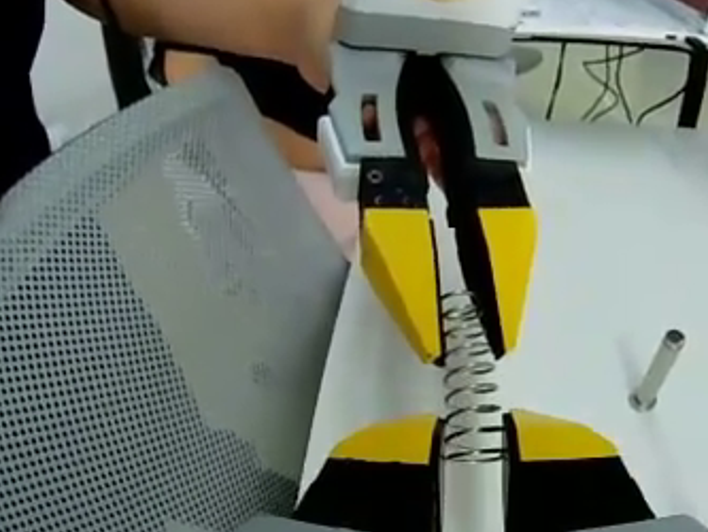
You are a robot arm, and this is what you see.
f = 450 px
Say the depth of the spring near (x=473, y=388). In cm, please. 12.2
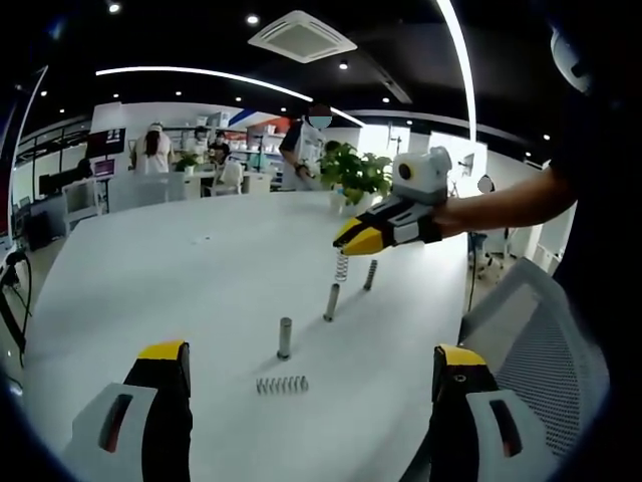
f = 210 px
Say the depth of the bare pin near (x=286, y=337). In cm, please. 21.0
